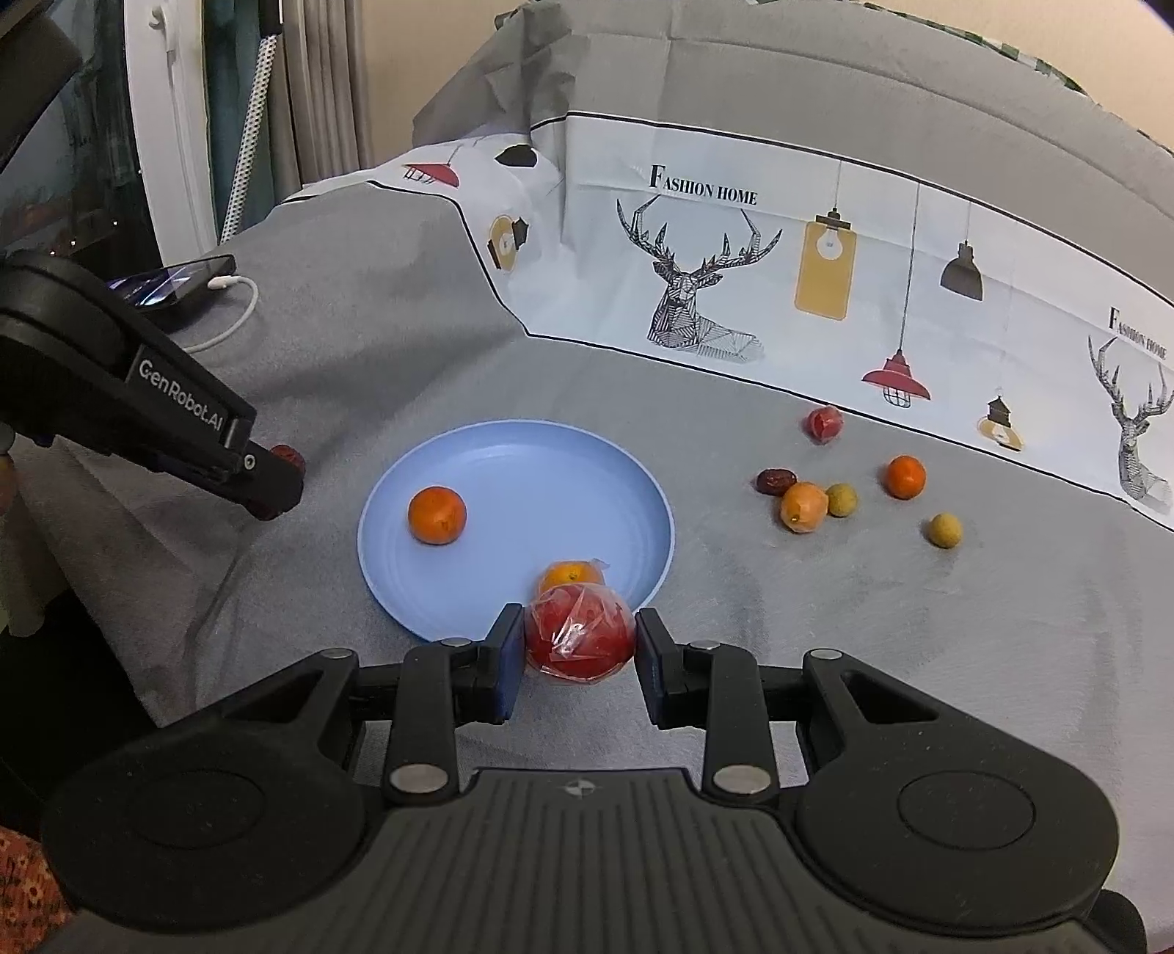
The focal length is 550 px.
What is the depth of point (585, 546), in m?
0.353
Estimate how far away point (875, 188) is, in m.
0.493
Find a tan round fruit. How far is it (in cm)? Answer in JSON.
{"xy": [805, 505], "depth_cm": 36.8}
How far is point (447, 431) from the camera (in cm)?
43.1
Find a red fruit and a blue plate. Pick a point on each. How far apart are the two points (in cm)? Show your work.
Red fruit: at (580, 630), depth ≈ 13.0 cm
Blue plate: at (548, 492), depth ≈ 38.7 cm
Gap across the image ≈ 4.2 cm
Depth gap = 38.7 − 13.0 = 25.7 cm
Straight-line distance = √(gap across the image² + depth gap²) = √(4.2² + 25.7²) = 26.0 cm
